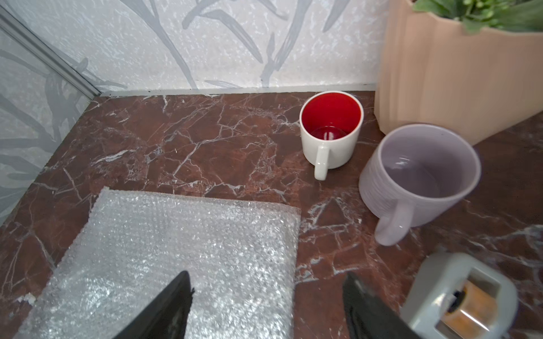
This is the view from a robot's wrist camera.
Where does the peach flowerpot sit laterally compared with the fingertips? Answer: Right by 6.6 inches
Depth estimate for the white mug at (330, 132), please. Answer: 13.1 inches
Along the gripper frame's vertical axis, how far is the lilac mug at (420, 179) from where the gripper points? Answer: Down by 1.8 inches
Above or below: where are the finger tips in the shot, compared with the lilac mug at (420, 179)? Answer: Below
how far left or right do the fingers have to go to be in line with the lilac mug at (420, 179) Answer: Right by 8.8 inches
